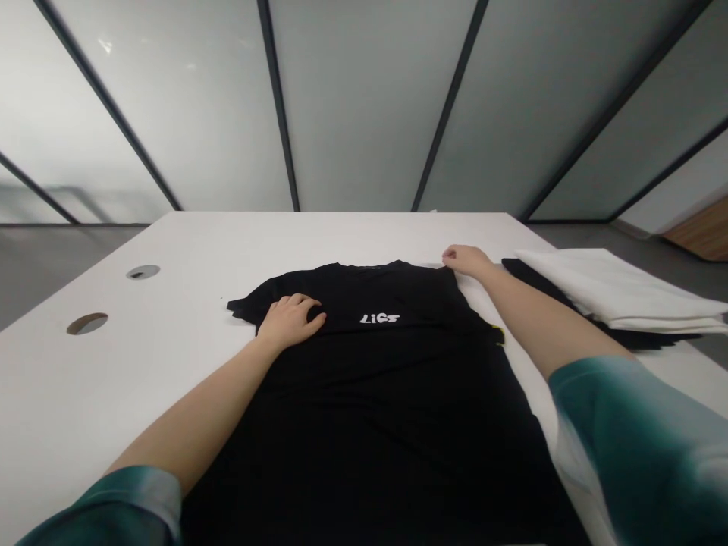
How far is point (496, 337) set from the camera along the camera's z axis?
0.44m

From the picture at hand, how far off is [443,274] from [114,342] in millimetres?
674

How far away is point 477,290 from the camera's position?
0.52 meters

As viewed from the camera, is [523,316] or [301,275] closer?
[523,316]

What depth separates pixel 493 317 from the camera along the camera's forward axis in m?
0.46

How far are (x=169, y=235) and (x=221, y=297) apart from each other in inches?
15.93

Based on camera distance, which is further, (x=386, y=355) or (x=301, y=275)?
(x=301, y=275)

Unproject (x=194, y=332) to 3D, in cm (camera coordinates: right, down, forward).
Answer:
(-32.0, 14.7, 40.8)

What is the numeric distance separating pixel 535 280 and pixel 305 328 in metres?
0.50

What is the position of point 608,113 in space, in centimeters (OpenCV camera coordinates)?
(146.2, -127.6, 160.7)

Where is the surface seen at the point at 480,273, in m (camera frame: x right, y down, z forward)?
(0.214, 0.002, 0.470)

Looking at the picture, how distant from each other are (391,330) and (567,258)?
1.341 ft

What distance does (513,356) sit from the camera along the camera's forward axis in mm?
410

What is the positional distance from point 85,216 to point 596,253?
3.50 metres

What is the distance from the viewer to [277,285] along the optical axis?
504 millimetres

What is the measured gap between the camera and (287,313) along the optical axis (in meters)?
0.38

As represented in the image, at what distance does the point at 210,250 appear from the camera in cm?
59.2

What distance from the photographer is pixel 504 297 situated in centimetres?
39.6

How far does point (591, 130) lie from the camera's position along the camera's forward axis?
1.68m

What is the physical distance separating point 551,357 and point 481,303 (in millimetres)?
201
